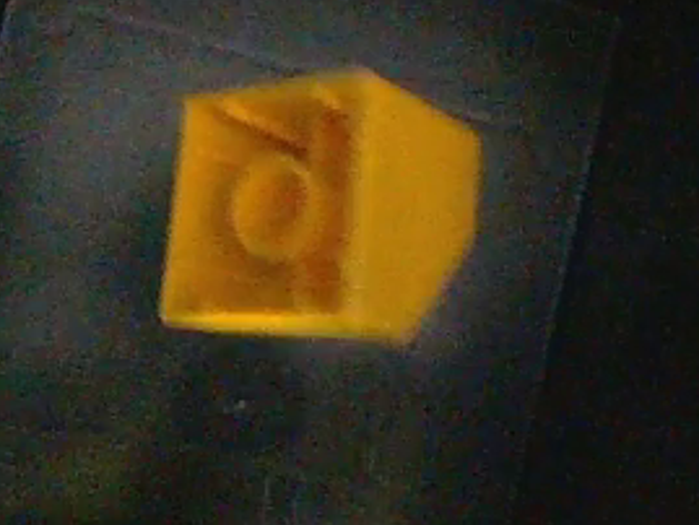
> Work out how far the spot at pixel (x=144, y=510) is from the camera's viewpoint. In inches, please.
Its depth is about 6 inches.
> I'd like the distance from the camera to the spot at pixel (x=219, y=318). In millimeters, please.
The spot at pixel (x=219, y=318) sits about 127 millimeters away.
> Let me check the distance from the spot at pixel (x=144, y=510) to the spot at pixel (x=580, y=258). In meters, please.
Just about 0.08 meters.
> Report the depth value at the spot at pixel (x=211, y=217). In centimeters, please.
Depth: 13 centimeters.
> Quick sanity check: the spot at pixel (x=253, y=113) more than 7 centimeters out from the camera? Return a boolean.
true
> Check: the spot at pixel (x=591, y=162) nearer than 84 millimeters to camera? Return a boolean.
false
